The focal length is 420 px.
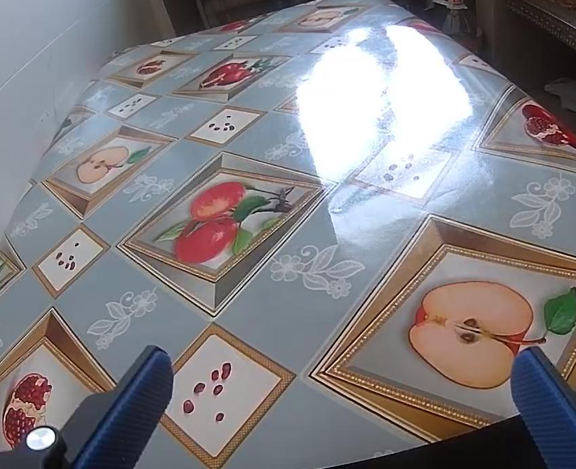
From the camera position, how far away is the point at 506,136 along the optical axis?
0.292m

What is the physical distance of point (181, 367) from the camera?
23.5cm

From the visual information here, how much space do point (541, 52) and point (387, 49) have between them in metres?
0.919

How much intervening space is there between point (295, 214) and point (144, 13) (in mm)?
1092

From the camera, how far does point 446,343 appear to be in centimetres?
20.1

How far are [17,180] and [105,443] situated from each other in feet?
1.798

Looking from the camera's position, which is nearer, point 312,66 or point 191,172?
point 191,172

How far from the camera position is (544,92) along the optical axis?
3.590 feet

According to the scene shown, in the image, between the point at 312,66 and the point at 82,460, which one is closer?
the point at 82,460

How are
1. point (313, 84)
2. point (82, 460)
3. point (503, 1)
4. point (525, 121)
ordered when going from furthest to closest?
1. point (503, 1)
2. point (313, 84)
3. point (525, 121)
4. point (82, 460)

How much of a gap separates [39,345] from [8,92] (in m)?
0.415

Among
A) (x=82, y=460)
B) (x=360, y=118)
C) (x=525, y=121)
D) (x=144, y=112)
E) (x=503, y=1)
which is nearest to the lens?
(x=82, y=460)

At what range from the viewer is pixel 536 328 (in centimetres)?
18.9

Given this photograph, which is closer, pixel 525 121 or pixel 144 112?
pixel 525 121

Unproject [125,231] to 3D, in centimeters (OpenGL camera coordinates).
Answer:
(-14.0, 0.3, -34.3)

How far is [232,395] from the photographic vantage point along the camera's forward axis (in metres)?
0.214

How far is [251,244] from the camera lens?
0.291 meters

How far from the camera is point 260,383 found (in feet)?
0.705

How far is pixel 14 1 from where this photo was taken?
1.614 ft

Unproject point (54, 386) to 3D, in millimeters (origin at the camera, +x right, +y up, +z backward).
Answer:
(-165, -103, -246)

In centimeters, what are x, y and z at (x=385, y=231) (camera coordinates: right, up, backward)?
(6.3, 0.2, -26.7)

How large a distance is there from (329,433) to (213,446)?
0.061m

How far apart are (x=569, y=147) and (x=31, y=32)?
75.3cm
